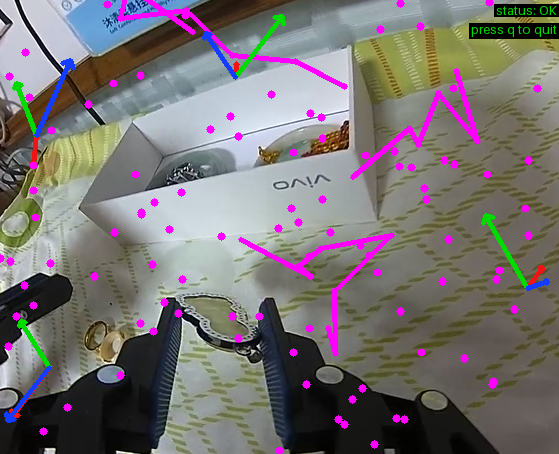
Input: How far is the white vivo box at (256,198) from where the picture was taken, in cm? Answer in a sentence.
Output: From where the picture was taken, the white vivo box at (256,198) is about 16.6cm away.
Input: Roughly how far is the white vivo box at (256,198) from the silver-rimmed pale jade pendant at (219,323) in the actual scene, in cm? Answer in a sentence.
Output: In the real scene, the white vivo box at (256,198) and the silver-rimmed pale jade pendant at (219,323) are separated by 6.7cm, point to point.
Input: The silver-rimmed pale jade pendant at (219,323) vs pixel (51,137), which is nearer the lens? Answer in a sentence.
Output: The nearer to the camera, of the silver-rimmed pale jade pendant at (219,323) and pixel (51,137), is the silver-rimmed pale jade pendant at (219,323).
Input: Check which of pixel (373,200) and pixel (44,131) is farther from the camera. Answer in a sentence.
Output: Between pixel (373,200) and pixel (44,131), the greater distance from the camera belongs to pixel (44,131).
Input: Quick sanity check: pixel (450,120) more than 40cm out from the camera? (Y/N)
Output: N
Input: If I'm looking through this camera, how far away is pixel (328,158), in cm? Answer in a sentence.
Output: From the viewpoint of this photo, pixel (328,158) is 13.8cm away.
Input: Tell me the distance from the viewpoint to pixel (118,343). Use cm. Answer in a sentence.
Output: In this image, the depth of pixel (118,343) is roughly 18.0cm.
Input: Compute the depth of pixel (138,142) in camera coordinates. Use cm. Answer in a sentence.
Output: In camera coordinates, pixel (138,142) has a depth of 26.2cm.
